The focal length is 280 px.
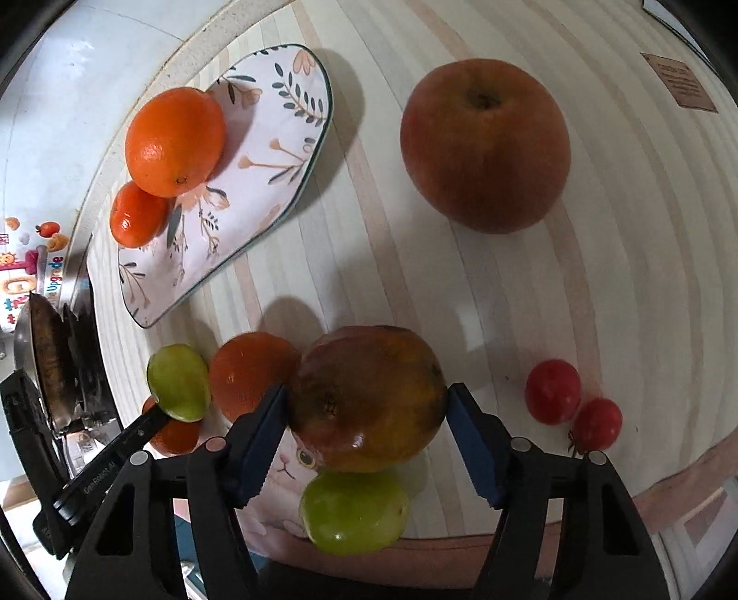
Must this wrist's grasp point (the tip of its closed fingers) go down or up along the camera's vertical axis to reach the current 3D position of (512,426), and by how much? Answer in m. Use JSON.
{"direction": "down", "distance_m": 0.019}

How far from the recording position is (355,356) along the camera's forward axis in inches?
3.84

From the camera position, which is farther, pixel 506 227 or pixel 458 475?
pixel 458 475

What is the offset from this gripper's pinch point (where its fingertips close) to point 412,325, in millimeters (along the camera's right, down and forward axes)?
(20, -31, 7)

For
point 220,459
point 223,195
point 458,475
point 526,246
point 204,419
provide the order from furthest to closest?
point 204,419, point 223,195, point 458,475, point 526,246, point 220,459

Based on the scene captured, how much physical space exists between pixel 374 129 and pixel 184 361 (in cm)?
19.2

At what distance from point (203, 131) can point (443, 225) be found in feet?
0.486

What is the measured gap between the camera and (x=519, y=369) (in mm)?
118

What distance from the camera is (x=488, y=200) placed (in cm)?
7.9

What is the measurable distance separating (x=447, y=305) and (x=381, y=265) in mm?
37

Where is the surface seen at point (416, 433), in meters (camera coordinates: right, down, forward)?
(0.017, 0.042, 0.094)

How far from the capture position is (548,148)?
6.0 centimetres

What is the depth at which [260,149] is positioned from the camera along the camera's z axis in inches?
5.99

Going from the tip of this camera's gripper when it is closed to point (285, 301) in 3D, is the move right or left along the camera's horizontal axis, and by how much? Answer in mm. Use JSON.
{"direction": "left", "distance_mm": 49}

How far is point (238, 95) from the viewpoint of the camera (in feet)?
0.499

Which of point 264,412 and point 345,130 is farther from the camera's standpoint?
point 345,130

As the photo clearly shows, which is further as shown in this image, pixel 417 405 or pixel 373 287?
pixel 373 287

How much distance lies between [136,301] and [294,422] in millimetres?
230

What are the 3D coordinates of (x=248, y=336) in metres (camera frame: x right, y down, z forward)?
(-0.060, 0.012, 0.136)

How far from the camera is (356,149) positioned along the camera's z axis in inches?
5.41

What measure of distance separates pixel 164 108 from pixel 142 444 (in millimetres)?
228

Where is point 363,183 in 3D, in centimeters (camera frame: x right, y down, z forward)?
(-0.2, -6.7, 13.8)

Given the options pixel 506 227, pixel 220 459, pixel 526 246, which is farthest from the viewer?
pixel 526 246

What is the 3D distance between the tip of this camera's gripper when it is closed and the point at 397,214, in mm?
86

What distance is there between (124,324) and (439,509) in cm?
40.3

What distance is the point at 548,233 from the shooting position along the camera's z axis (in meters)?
0.107

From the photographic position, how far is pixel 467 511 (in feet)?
0.433
